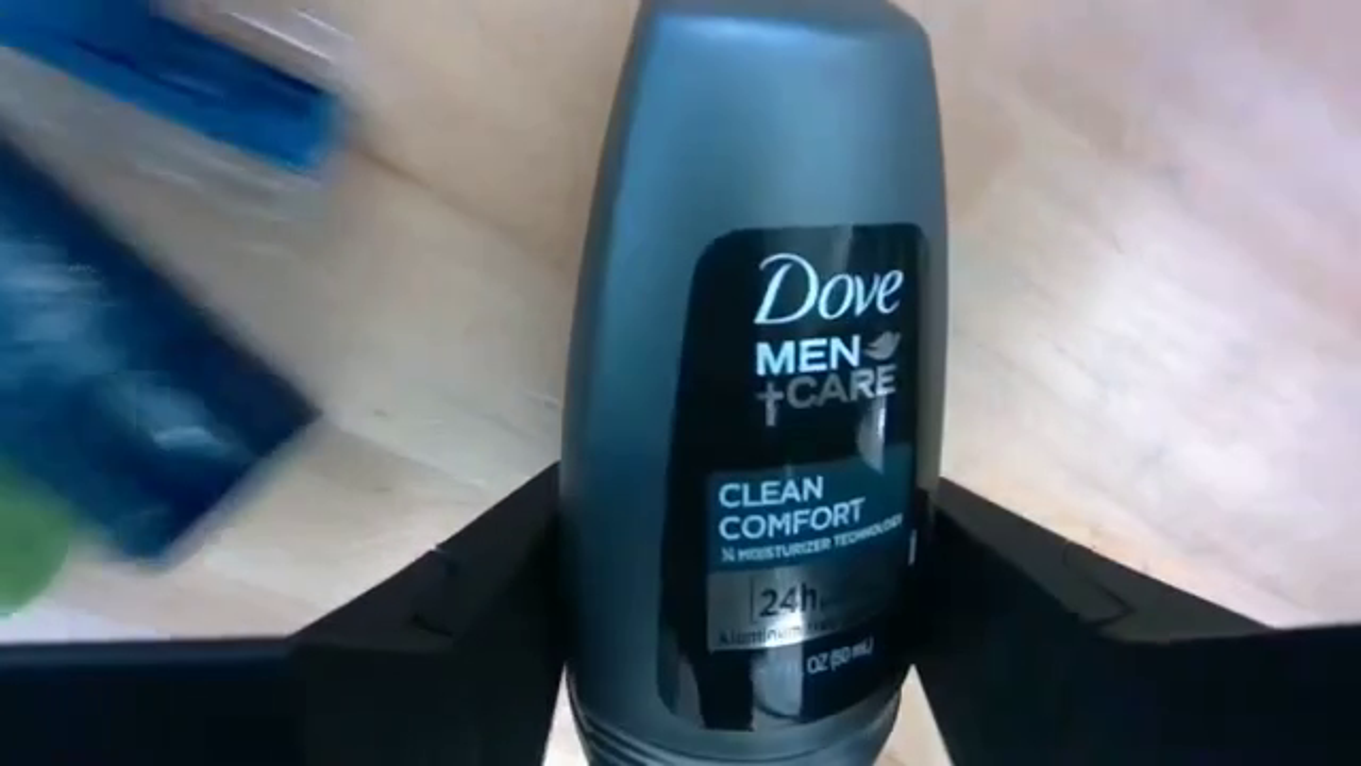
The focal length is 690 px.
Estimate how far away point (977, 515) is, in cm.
8.6
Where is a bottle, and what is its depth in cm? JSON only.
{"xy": [758, 371], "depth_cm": 6.8}
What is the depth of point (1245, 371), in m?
0.10
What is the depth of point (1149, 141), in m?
0.09
